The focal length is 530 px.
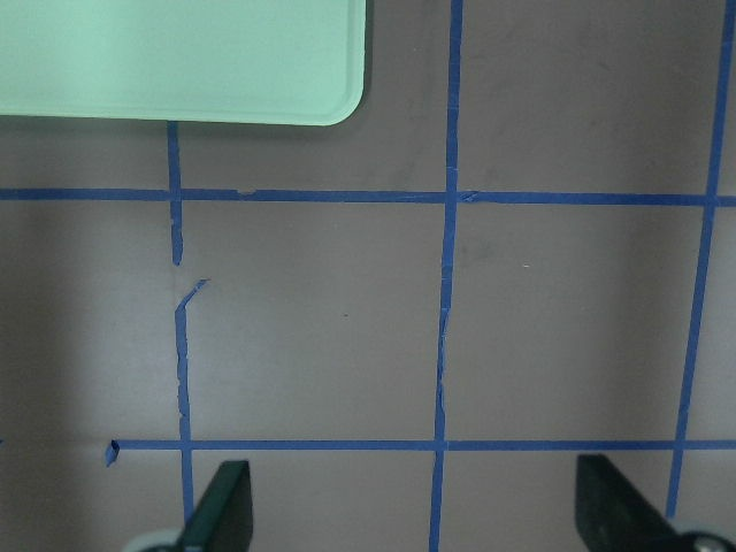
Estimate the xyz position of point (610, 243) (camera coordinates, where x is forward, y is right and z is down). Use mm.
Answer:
(487, 219, -31)

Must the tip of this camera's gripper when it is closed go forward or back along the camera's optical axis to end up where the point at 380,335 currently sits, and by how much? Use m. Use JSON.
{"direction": "forward", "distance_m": 0.339}

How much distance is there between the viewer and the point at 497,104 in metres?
0.462

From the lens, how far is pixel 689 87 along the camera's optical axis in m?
0.462

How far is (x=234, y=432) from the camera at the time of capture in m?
0.515

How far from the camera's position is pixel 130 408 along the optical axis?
508 millimetres

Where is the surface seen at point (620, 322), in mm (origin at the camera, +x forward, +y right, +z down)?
(502, 236, 42)

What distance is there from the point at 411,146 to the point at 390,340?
0.178m

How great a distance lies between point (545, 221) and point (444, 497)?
0.944ft

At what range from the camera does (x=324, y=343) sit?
1.640 ft

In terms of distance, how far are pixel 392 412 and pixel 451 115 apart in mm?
279

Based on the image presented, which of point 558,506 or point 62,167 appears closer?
point 62,167

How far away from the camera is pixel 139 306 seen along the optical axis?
0.489m

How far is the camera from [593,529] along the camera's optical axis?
135 millimetres

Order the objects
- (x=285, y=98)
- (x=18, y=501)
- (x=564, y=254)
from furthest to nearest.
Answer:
(x=18, y=501), (x=564, y=254), (x=285, y=98)

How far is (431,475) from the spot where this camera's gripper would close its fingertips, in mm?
396

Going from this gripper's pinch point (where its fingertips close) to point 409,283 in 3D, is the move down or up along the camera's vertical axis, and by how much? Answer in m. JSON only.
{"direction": "up", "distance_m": 0.052}

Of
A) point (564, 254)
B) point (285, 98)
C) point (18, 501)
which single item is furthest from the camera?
point (18, 501)

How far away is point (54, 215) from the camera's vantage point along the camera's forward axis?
47.2cm

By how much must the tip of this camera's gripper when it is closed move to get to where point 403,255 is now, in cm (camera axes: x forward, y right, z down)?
(32.5, 1.8, -7.8)

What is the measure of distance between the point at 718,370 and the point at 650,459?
0.357ft

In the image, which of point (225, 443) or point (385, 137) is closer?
point (385, 137)

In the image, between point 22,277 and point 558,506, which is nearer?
point 22,277

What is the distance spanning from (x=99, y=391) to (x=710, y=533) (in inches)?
24.72

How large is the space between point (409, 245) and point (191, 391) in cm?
24.8

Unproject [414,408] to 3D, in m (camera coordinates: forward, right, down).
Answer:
(0.514, 0.043, 0.126)

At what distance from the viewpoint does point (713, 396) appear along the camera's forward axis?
51.9 centimetres
